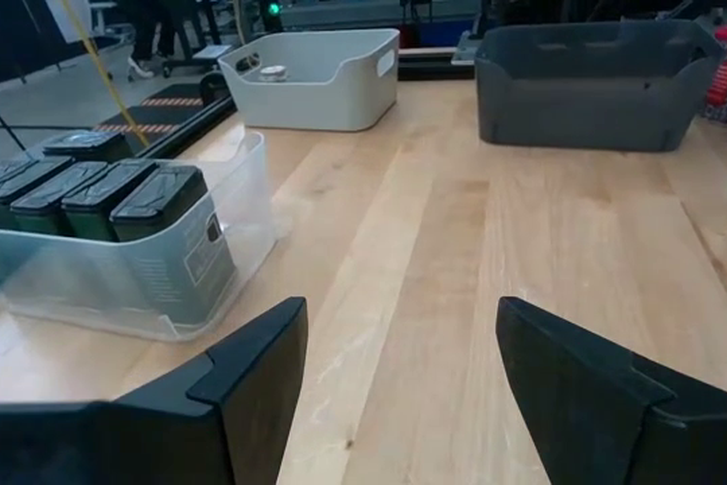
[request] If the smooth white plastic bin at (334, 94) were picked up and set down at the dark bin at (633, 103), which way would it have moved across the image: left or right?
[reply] right
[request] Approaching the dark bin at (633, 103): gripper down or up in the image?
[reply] up
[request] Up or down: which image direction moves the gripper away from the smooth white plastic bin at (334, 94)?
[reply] down
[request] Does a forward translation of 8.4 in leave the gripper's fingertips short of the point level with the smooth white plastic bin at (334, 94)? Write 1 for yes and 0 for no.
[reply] 1
